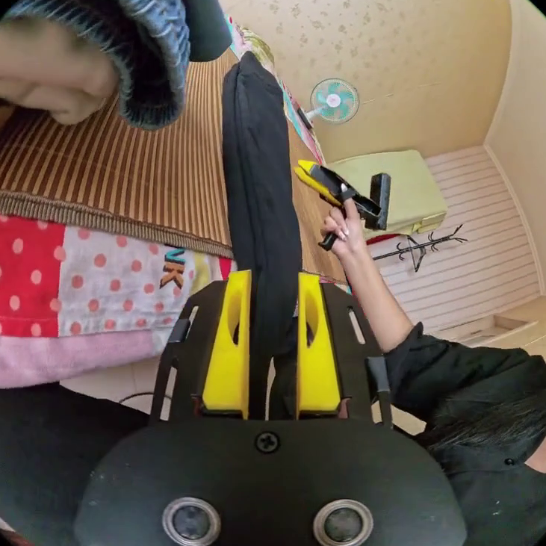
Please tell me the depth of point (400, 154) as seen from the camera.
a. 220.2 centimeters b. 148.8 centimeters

a

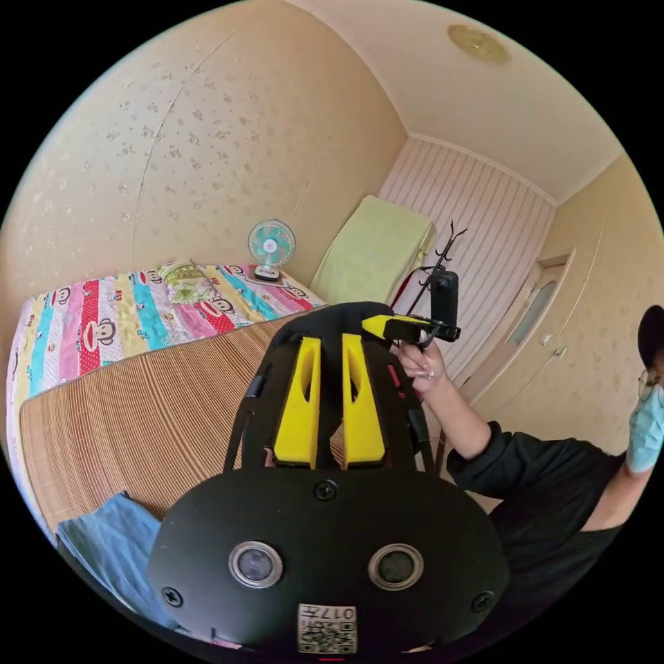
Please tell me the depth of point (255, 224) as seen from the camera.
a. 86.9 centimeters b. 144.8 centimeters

b

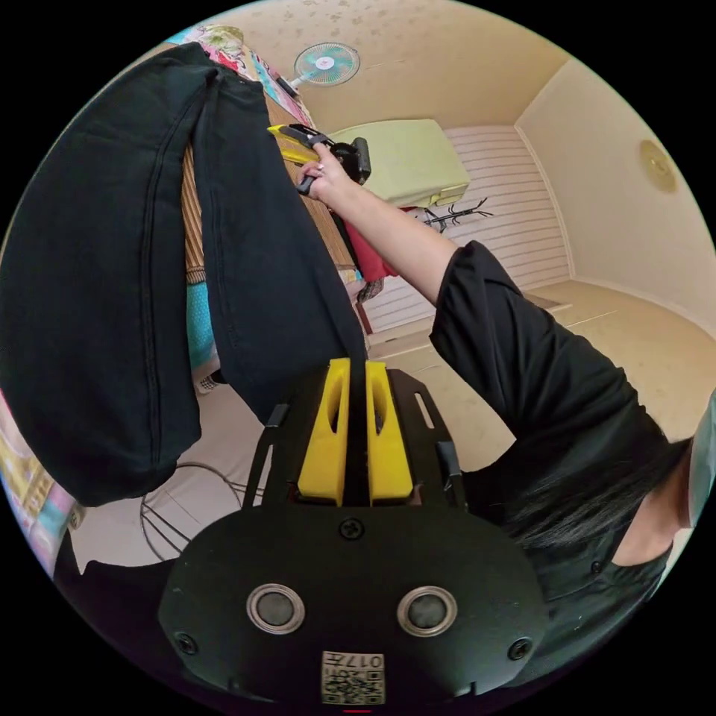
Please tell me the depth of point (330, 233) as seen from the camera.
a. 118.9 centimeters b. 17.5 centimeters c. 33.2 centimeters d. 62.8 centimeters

d

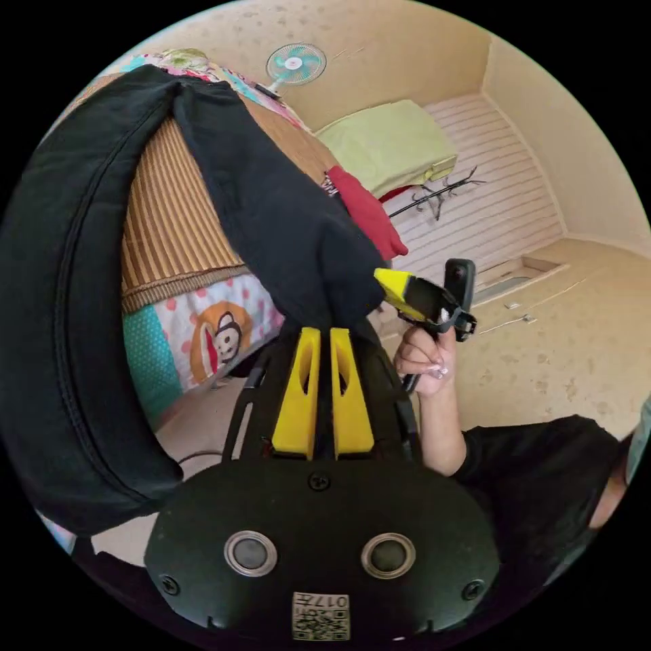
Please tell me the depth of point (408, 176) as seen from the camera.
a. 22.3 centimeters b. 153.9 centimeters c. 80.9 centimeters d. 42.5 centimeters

b

